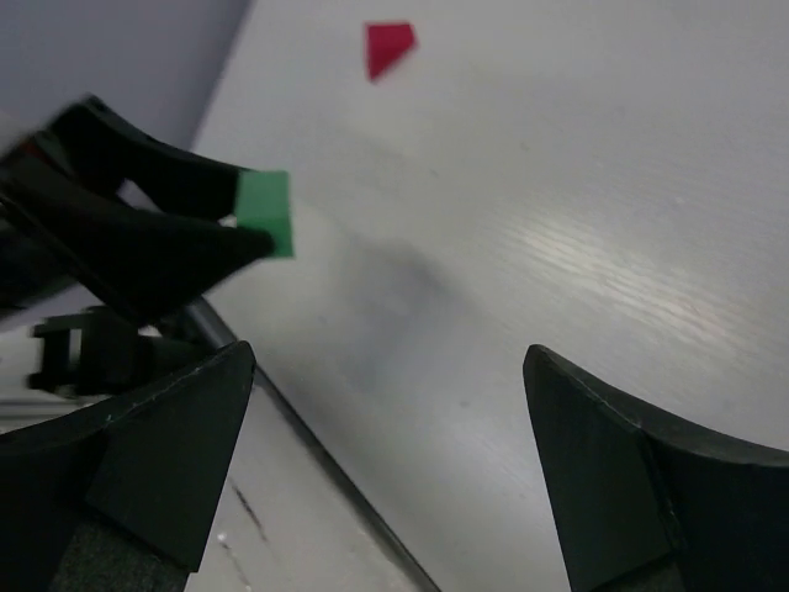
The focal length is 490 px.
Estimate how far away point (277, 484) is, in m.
0.437
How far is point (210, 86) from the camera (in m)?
0.690
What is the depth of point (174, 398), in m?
0.100
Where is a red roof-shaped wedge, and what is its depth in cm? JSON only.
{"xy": [390, 40], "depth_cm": 43.2}
